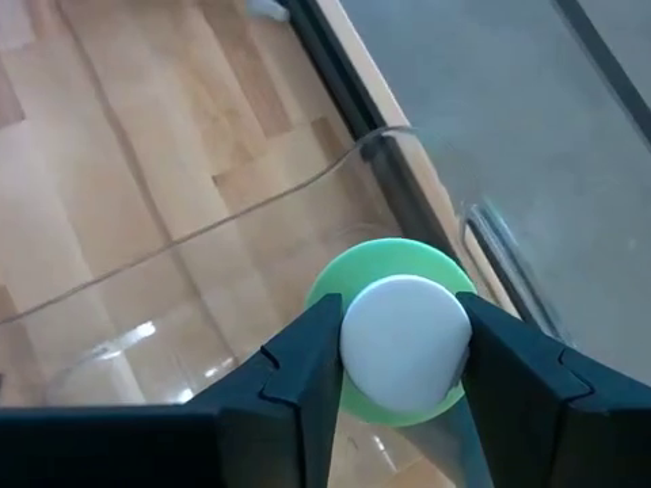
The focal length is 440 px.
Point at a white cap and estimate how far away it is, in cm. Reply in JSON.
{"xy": [406, 326], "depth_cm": 8.9}
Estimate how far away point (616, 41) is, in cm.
141.9
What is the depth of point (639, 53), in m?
1.421
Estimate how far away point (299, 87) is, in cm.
30.8
